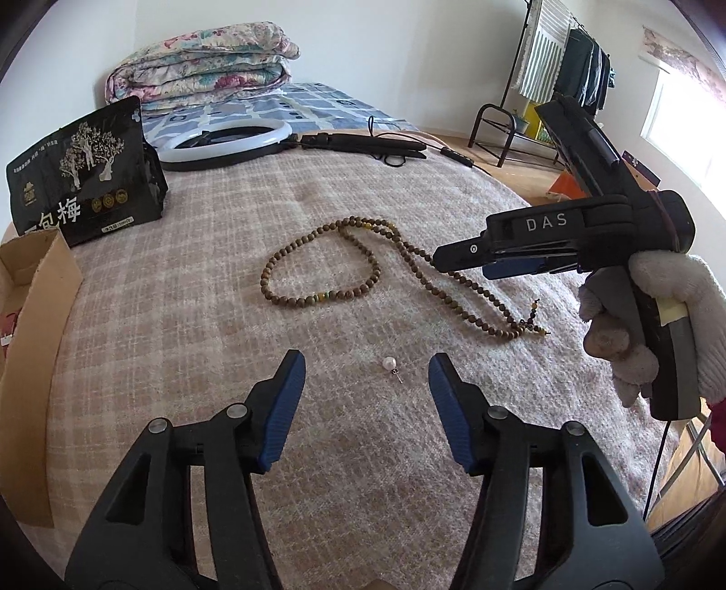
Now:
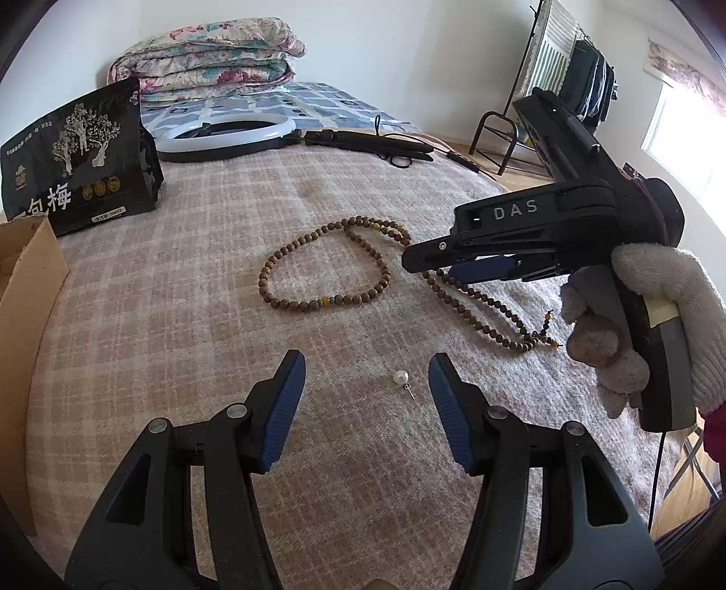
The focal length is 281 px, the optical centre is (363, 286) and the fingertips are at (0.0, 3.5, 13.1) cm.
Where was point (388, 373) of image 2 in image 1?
[378, 360]
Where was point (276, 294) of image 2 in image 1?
[276, 292]
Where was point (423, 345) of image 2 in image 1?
[410, 334]
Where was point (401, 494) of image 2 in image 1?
[390, 470]
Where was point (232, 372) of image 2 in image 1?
[238, 362]
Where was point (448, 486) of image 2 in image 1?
[434, 464]
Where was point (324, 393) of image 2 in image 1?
[320, 379]
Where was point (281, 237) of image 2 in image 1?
[280, 240]
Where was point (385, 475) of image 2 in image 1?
[374, 452]
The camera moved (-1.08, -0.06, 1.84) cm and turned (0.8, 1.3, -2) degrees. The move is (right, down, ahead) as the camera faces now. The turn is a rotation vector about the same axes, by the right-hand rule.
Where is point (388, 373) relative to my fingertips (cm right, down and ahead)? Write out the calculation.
Match in image 1: (378, 360)
Lens distortion: small
Without the rotation = (378, 360) rotated by (-0.8, -1.3, 2) degrees = (369, 365)
Parallax in x = 369 - 388 = -19 px
Pixels from centre = 369 - 363 = 6 px
Depth = (focal length · move right - pixels from centre · move ahead) / parallax = (281 · (-1.08) - 6 · 1.84) / (-19) = (-303.48 - 11.04) / (-19) = -314.52 / (-19) = 16.6 cm
Right of the camera ≈ 1.5 cm
Down from the camera ≈ 5.3 cm
From the fingertips = (right, down, depth) - fingertips = (1.5, 5.3, 16.6) - (0.0, 3.5, 13.1) = (1.5, 1.8, 3.5) cm
Between the fingers? no
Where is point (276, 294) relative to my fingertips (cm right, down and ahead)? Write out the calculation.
Match in image 1: (276, 292)
Lens distortion: small
Without the rotation = (276, 292) rotated by (-0.8, -1.3, 2) degrees = (269, 293)
Parallax in x = 269 - 276 = -7 px, too small to triangulate
Depth by eye ≈ 18.4 cm
Right of the camera ≈ -5.9 cm
Down from the camera ≈ 0.6 cm
From the fingertips = (right, down, depth) - fingertips = (-5.9, 0.6, 18.4) - (0.0, 3.5, 13.1) = (-5.9, -2.9, 5.3) cm
Between the fingers? no
